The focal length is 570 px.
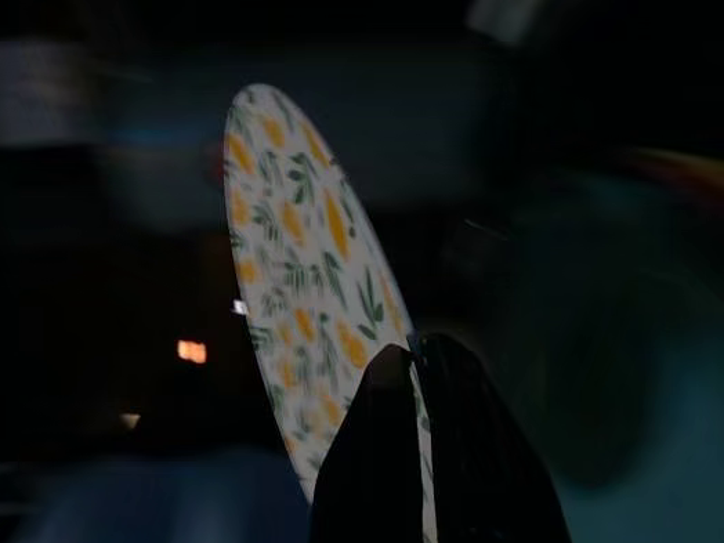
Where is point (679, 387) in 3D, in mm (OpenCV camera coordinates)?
(102, 37, 176)

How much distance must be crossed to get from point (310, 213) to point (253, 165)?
4.6 cm

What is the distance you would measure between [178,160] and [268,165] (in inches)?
8.17

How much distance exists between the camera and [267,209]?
0.660 feet

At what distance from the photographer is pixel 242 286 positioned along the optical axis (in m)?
0.244

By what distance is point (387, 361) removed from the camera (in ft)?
0.321

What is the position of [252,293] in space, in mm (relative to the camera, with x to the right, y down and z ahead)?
(-46, 9, 236)

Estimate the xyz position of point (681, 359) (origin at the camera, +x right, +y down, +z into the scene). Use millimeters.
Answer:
(104, 29, 178)

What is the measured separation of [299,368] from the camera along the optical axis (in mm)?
212

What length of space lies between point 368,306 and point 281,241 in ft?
0.227

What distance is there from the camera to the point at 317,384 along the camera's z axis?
7.88 inches

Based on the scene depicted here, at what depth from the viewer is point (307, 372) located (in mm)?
206

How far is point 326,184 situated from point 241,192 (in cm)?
8.0

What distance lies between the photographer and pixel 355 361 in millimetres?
162

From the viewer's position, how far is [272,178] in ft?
0.620

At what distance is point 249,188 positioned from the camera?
21.3cm
